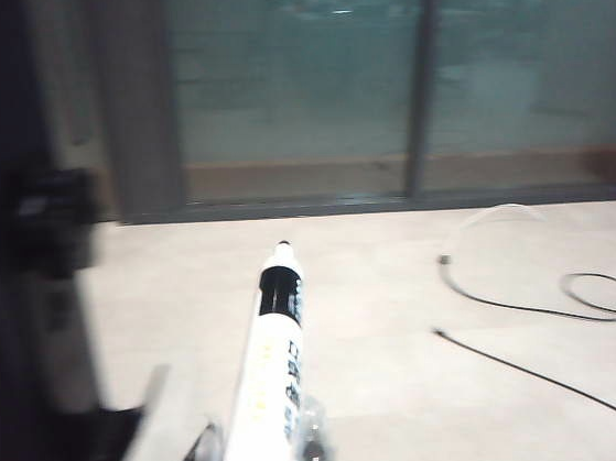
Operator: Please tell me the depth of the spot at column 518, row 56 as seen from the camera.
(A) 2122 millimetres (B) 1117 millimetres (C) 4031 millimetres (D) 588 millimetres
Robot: A
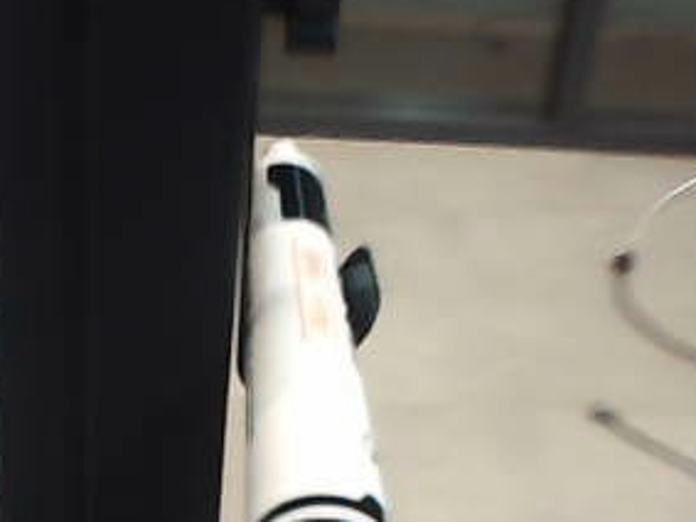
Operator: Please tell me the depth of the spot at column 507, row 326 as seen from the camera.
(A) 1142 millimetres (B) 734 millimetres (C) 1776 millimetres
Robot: C
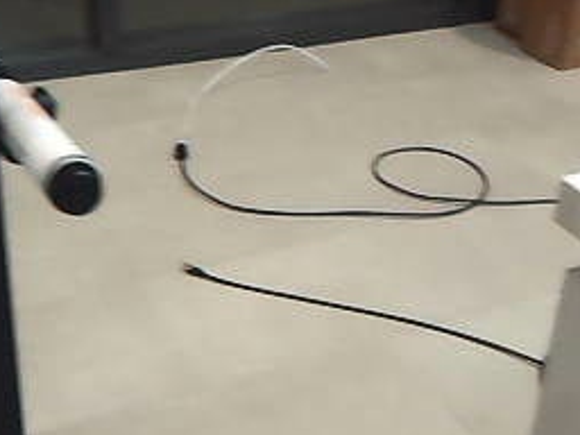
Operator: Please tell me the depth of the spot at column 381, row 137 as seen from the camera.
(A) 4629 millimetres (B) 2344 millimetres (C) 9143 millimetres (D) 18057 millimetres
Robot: B
